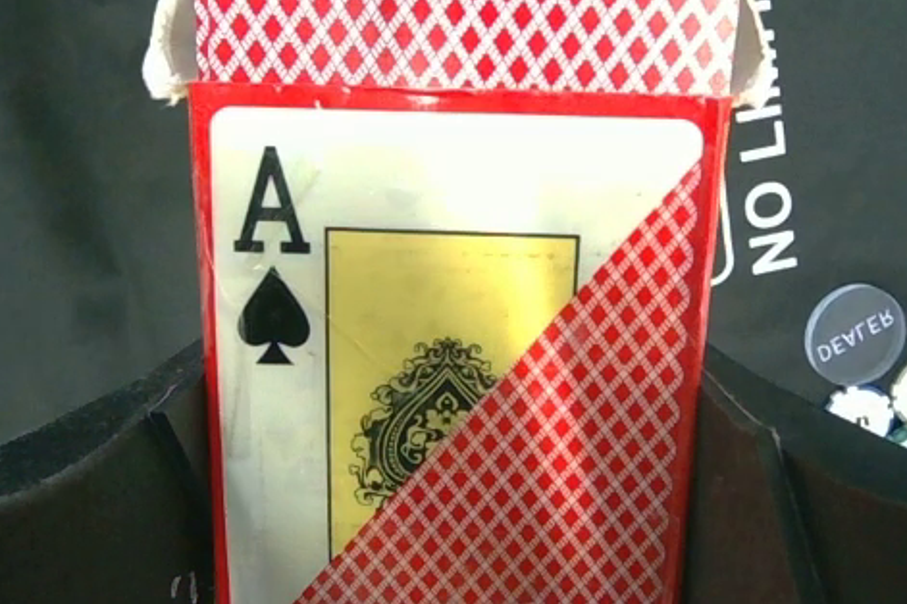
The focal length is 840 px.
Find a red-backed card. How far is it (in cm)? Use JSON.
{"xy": [459, 235], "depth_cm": 10.2}
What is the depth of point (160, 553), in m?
0.091
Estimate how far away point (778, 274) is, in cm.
39.3
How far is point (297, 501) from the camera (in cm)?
10.8
